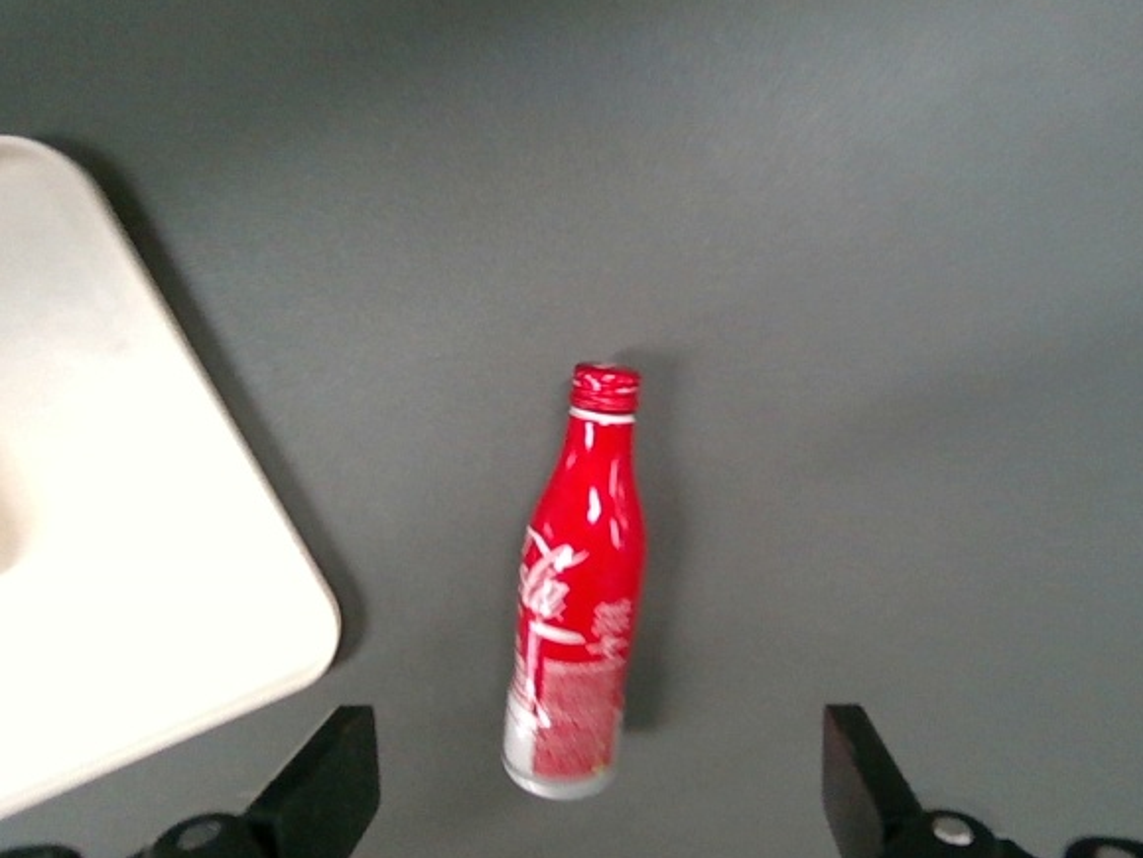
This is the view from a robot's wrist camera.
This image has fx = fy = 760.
the bottle real-world length: 18.3 centimeters
the bottle width estimate: 4.8 centimeters
range to the bottle: 29.9 centimeters
